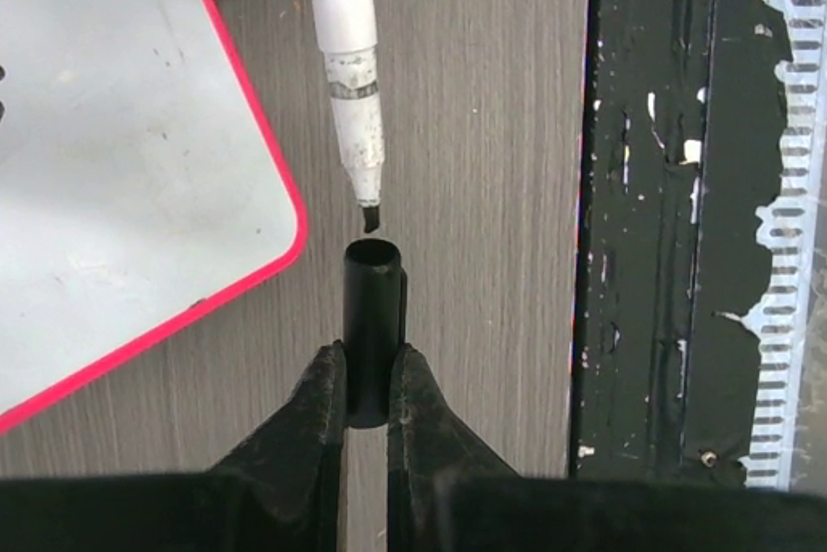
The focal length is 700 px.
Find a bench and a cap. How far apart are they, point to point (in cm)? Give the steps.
Bench: pixel (483, 131), depth: about 36.9 cm
Cap: pixel (372, 308), depth: about 12.8 cm
Difference in the image plane: about 10.2 cm
Depth difference = 36.9 - 12.8 = 24.1 cm
Distance = sqrt(difference in the image plane^2 + depth difference^2) = sqrt(10.2^2 + 24.1^2) = 26.2 cm
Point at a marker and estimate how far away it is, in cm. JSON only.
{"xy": [354, 82], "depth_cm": 11.3}
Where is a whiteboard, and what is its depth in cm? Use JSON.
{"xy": [81, 195], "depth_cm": 27.1}
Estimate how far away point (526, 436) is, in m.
0.402
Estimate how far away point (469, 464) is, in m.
0.086
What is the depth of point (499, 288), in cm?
38.5
